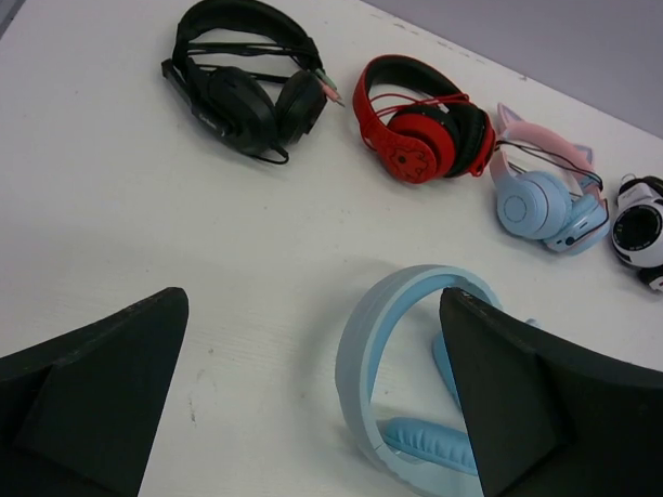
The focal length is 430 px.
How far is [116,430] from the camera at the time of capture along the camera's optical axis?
0.100 meters

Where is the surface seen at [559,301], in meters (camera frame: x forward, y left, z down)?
(0.540, -0.292, 0.068)

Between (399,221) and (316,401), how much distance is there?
0.726ft

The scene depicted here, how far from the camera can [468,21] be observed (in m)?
0.619

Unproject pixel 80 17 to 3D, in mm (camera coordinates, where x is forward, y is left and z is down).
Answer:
(439, 264, -243)

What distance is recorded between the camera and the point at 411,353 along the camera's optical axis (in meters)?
0.441

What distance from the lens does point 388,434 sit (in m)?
0.344

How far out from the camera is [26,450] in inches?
2.78

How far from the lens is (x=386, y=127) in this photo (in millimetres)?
463

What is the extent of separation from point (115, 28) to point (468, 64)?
1.589 feet

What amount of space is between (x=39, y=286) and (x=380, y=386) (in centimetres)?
31.6

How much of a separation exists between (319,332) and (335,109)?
273mm

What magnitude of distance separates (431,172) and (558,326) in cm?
26.1

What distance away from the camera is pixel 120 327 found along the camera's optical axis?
0.339 ft

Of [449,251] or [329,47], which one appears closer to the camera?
[449,251]

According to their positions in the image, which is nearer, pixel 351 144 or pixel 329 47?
pixel 351 144

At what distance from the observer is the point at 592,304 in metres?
0.559

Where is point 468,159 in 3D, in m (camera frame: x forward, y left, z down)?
(0.481, -0.156, -0.101)

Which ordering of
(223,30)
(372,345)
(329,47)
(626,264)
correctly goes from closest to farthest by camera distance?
(372,345), (223,30), (329,47), (626,264)

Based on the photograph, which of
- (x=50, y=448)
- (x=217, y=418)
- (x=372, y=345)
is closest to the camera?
(x=50, y=448)

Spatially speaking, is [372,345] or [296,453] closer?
[372,345]

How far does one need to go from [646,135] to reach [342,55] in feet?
1.916

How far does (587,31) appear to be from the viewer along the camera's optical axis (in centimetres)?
61.1
